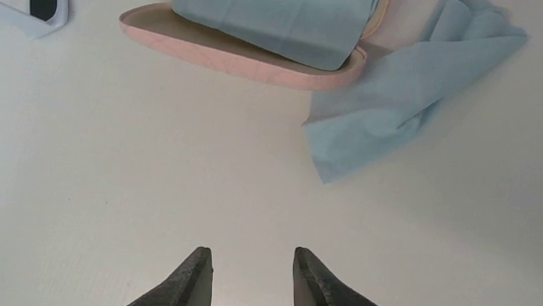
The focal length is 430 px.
approach-axis distance from the gripper tips to the light-blue cloth located at 368,116 - 103mm
end effector lateral offset to the pink case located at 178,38 - 43mm left
side shift to align with the light-blue cloth located at 368,116 - 63mm right
